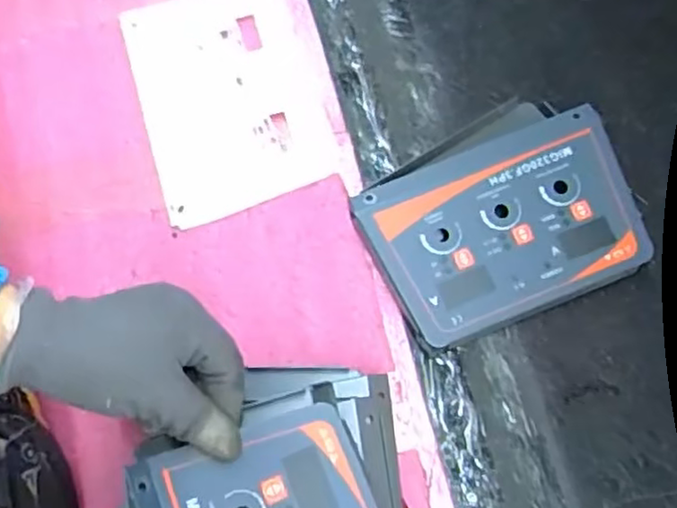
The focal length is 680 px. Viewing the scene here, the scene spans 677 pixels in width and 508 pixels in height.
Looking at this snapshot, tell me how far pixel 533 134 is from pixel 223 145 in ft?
0.786

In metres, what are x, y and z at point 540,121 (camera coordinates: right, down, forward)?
(0.156, -0.102, 0.527)

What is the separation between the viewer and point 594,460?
1.567 feet

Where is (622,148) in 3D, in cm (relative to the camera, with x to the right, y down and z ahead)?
(23.1, -8.6, 55.6)

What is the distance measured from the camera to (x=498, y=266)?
1.615ft

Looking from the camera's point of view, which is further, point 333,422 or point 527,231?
point 527,231

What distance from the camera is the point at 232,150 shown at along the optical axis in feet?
1.749

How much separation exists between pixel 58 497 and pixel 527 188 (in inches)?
14.58

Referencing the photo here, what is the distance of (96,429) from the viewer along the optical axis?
1.511 ft

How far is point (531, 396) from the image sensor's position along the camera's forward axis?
19.35 inches

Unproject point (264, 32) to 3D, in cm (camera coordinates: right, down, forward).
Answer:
(-6.2, -18.4, 56.7)

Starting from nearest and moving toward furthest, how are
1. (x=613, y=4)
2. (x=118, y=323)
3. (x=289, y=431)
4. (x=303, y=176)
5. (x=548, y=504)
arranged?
(x=118, y=323) < (x=289, y=431) < (x=548, y=504) < (x=303, y=176) < (x=613, y=4)

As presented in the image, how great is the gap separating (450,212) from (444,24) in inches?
7.13

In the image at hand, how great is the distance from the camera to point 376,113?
0.552 metres

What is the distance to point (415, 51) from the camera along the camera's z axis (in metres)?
0.572

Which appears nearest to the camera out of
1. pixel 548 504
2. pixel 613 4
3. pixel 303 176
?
pixel 548 504

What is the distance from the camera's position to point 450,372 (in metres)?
0.494

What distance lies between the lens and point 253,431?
1.319 feet

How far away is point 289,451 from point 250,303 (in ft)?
0.443

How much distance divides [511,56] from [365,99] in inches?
5.15

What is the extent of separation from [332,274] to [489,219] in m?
0.122

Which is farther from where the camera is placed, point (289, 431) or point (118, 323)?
point (289, 431)

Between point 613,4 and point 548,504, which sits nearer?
point 548,504
